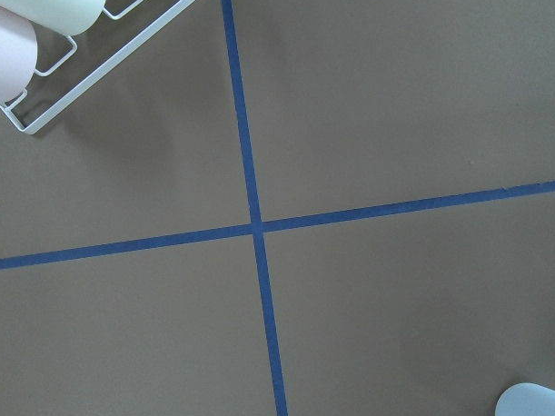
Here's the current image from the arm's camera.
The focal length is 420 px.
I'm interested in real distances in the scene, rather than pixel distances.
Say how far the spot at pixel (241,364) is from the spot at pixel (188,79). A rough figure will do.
Around 275 millimeters.
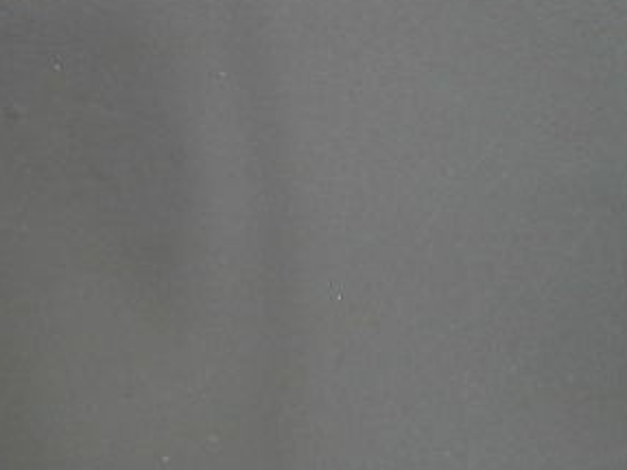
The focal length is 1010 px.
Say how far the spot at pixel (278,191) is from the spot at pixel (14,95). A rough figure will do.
Around 80 millimeters.
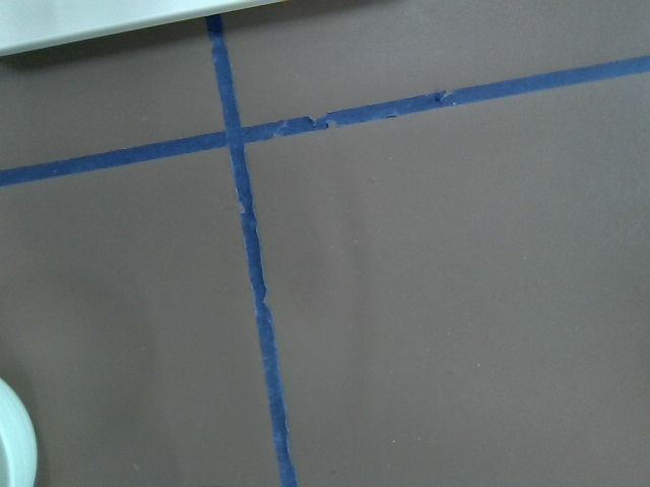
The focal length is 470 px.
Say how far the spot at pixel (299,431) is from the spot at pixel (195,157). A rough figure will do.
Around 181 millimeters.
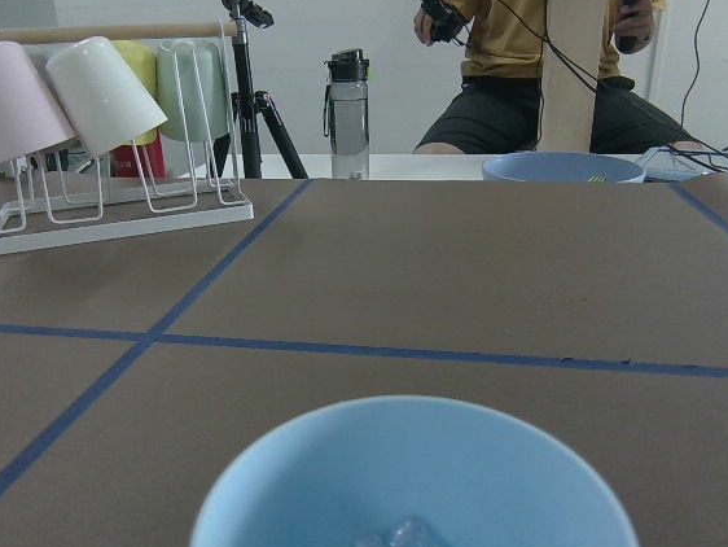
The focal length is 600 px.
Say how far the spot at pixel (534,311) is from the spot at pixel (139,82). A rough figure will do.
Around 380 millimeters.
